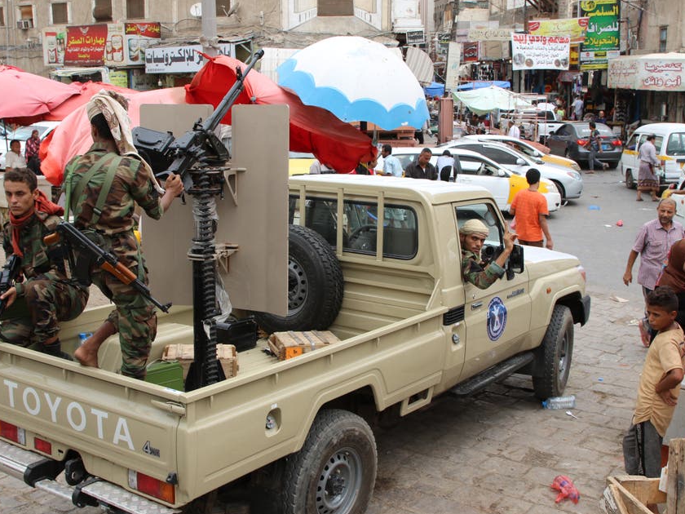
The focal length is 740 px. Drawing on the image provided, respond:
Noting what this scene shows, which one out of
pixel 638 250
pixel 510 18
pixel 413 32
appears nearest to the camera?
pixel 638 250

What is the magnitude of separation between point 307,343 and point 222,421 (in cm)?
135

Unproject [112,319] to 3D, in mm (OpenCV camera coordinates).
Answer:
(-1330, 361, 4258)

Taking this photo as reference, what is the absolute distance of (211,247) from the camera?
164 inches

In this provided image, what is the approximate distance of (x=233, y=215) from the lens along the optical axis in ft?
14.7

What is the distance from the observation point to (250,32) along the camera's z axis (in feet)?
78.1

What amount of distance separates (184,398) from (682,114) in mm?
30530

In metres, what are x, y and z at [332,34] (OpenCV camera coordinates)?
(-0.33, -7.18, 23.90)

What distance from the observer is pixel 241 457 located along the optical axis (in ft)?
11.8

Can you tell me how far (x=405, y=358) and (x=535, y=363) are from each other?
2.33m

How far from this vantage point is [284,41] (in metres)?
23.6

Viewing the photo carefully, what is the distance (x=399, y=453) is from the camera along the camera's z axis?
5705 mm

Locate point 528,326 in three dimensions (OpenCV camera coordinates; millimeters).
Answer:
(1559, 586, 6242)

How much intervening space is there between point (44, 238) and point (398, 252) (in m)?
2.43

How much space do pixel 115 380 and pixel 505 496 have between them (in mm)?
2810

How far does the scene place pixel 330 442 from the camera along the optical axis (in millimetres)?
4142

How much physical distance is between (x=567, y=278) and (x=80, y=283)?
14.8 feet

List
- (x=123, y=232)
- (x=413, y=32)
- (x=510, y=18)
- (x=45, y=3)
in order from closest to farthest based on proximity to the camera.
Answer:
(x=123, y=232)
(x=413, y=32)
(x=45, y=3)
(x=510, y=18)

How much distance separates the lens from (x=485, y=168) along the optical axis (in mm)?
17520

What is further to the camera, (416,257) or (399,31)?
(399,31)

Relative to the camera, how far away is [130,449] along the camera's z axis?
3.54 meters

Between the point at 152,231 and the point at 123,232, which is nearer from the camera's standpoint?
the point at 123,232

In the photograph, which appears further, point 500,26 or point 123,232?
point 500,26
